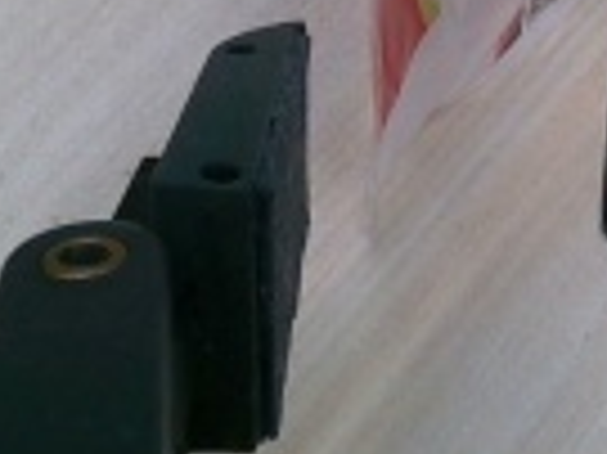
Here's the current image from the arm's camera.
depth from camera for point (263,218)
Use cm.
8 cm

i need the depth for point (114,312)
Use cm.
7 cm

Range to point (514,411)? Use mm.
155 mm

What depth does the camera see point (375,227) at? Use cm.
16 cm

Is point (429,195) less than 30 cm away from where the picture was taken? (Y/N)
Y

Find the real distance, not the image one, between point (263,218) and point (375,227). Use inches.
3 in

